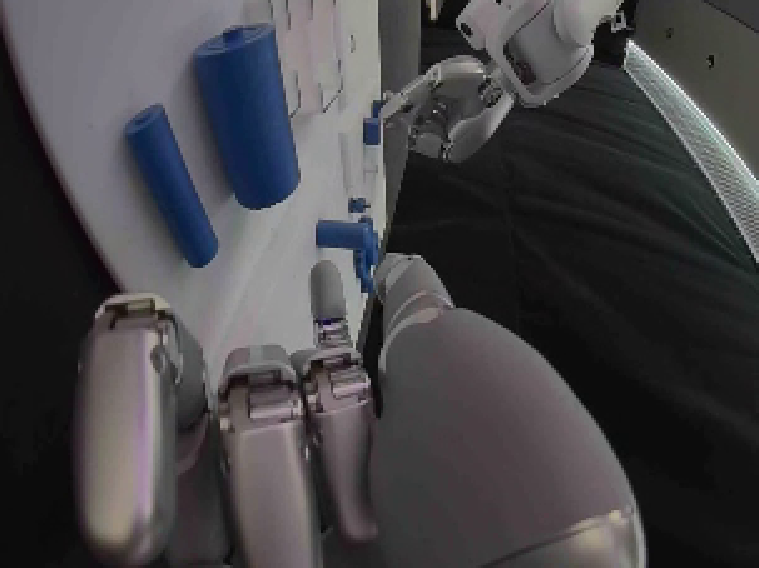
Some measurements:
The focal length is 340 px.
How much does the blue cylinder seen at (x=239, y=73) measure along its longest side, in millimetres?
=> 65 millimetres
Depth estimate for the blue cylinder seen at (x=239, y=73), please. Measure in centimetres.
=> 10.9 centimetres
